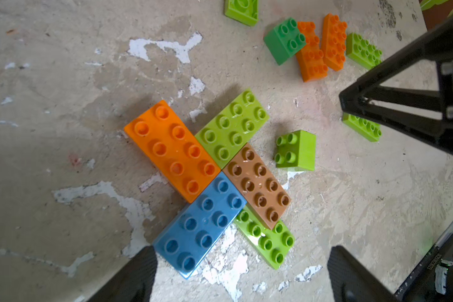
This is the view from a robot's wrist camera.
Sweeping the lime green two-by-four brick at (x=273, y=242) away from the orange brick at (x=158, y=131) means moving it which way in the image, left or right?
A: right B: left
A: right
Suppose an object were set at the exact midpoint of the orange brick at (x=158, y=131) and the lime green two-by-four brick at (x=273, y=242). Would it show up left of the orange brick at (x=158, y=131) in the image?
A: no B: yes
A: no
If the photo is trimmed a little at a time from the bottom, which of the lime green two-by-four brick at (x=273, y=242) or the orange brick at (x=158, y=131) gets cut off first?
A: the lime green two-by-four brick B: the orange brick
A: the lime green two-by-four brick
